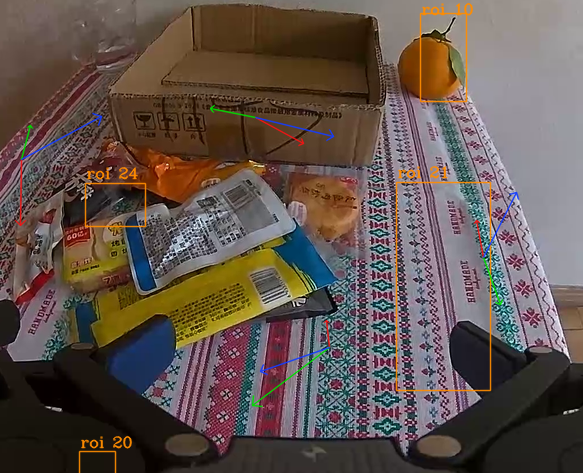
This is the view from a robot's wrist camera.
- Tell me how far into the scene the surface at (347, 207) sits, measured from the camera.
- About 0.326 m.
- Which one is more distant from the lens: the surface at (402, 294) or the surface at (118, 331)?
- The surface at (402, 294).
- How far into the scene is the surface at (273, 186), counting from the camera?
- About 0.361 m.
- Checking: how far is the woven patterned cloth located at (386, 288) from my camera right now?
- About 0.297 m.
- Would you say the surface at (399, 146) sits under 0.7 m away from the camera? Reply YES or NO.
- YES.
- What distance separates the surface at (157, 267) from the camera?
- About 0.274 m.
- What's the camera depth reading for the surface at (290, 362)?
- About 0.255 m.
